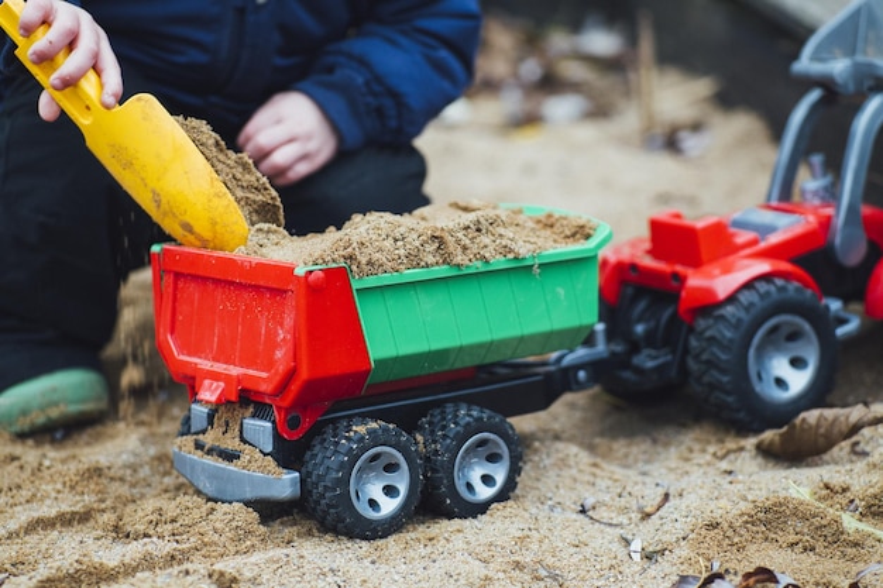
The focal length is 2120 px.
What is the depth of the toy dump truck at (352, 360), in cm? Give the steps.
Edge pixels: (170, 374), (610, 351)
True size ≈ 26.5 cm
Size in pixels = √((610 - 170)² + (374 - 351)²) = 441 px
Distance from the camera = focal length × true size / size in pixels = 2120 × 26.5 / 441 = 127.4 cm
